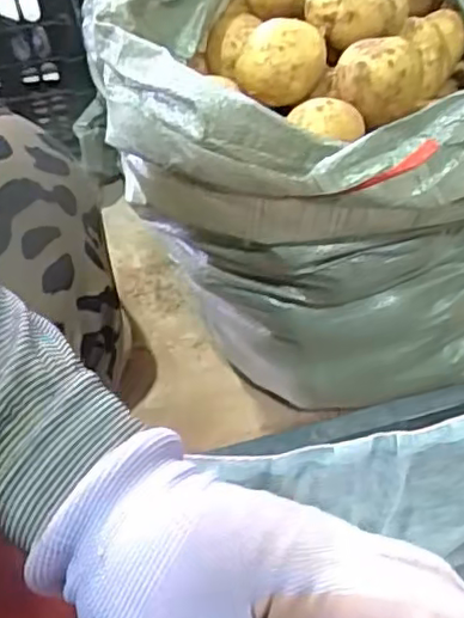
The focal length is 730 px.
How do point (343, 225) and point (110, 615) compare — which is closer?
point (110, 615)

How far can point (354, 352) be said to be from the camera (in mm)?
580

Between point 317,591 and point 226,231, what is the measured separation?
0.276 metres

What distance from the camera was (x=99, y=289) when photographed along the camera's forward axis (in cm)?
38.2

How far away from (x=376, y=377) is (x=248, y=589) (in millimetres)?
421

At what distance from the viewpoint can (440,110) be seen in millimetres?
372

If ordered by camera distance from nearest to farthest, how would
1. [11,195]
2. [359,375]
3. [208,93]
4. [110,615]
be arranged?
[110,615] → [11,195] → [208,93] → [359,375]

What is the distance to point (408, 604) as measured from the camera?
0.201 metres

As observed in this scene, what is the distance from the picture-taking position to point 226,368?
80.6 centimetres

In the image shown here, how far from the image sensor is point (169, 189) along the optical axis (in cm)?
44.8

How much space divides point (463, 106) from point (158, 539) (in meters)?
0.271

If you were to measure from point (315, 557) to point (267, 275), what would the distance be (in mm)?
315

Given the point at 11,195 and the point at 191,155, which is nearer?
the point at 11,195

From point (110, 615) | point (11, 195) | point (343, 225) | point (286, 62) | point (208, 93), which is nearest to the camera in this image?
point (110, 615)

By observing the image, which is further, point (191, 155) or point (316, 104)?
point (316, 104)

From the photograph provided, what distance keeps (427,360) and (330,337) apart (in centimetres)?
10.6

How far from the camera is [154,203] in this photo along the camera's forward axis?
47.3cm

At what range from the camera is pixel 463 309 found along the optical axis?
23.11 inches

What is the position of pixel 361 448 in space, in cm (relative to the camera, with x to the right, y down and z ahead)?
(7.8, 8.5, 43.9)

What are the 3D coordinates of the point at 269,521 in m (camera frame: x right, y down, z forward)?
(0.012, 0.066, 0.224)

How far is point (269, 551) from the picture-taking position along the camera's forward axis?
0.217m

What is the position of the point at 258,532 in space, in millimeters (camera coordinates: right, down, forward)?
(8, 68, 221)

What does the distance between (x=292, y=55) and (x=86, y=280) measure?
0.224m
